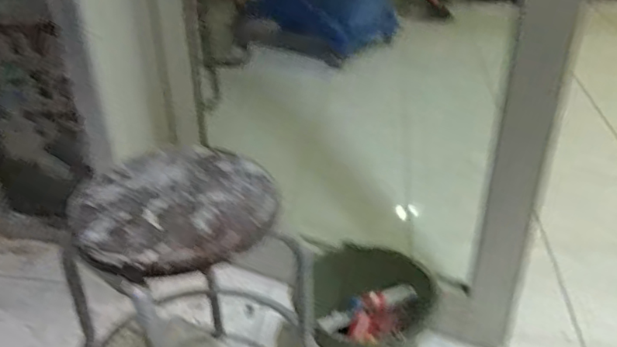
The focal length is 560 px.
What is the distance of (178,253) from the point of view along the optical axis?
58.3 cm

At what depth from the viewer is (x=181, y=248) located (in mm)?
589

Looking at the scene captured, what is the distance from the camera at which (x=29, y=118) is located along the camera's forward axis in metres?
1.29

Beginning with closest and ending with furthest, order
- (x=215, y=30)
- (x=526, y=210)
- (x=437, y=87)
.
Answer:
1. (x=526, y=210)
2. (x=215, y=30)
3. (x=437, y=87)

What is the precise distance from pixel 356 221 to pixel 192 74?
0.82m

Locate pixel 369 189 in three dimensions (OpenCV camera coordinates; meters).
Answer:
(0.174, 0.045, 1.710)

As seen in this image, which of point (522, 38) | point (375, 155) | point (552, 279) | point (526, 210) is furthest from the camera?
point (375, 155)

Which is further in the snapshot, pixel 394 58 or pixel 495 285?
pixel 394 58

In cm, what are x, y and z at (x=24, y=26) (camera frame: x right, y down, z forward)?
(-64.5, -33.6, 118.3)

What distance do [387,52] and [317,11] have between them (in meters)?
0.37

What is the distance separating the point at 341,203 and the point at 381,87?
0.76 meters

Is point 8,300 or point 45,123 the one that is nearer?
point 8,300

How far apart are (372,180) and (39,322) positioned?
3.295ft

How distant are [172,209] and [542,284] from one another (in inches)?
32.86

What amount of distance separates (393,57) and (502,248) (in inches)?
63.23

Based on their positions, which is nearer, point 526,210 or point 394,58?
point 526,210

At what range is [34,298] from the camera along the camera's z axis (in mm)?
1160

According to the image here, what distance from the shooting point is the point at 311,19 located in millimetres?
2331

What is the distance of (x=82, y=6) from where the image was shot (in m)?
0.87

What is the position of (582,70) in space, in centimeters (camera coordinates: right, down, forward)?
(79.1, -30.5, 175.4)

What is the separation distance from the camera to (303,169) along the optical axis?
5.654 ft

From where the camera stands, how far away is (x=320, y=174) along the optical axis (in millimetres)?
1728

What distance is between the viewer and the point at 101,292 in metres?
1.02
